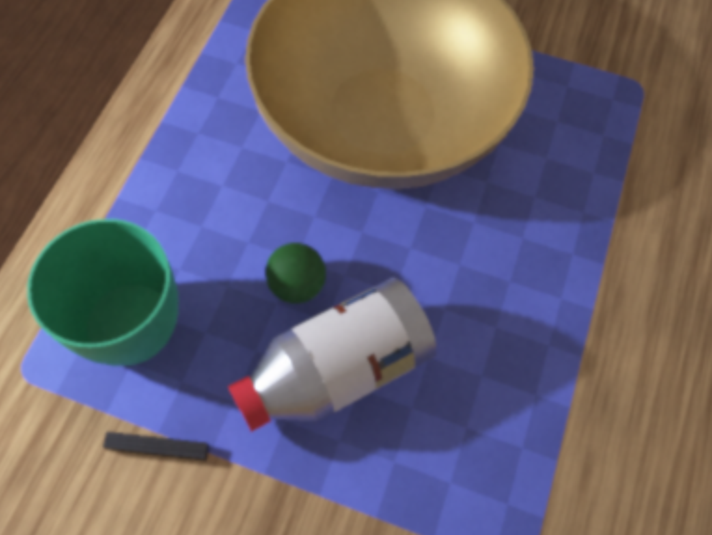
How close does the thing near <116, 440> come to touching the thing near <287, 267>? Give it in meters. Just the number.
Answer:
0.10
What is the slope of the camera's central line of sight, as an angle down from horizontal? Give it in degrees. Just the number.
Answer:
64
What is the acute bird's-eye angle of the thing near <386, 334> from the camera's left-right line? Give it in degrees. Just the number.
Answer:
30
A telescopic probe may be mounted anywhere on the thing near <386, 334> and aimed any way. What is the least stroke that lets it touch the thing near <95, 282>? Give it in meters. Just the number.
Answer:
0.05
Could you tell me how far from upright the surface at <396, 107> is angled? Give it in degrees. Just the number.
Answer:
90
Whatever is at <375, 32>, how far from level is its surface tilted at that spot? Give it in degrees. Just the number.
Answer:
36
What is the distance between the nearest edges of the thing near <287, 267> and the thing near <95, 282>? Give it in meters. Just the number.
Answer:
0.06
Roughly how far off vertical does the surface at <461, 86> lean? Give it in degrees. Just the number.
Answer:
57
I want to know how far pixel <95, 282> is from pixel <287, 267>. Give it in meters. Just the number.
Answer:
0.13
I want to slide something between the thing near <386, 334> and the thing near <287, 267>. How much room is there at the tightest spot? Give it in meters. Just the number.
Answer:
0.02
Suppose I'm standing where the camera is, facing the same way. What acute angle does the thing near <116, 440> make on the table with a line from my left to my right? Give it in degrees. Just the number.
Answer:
5
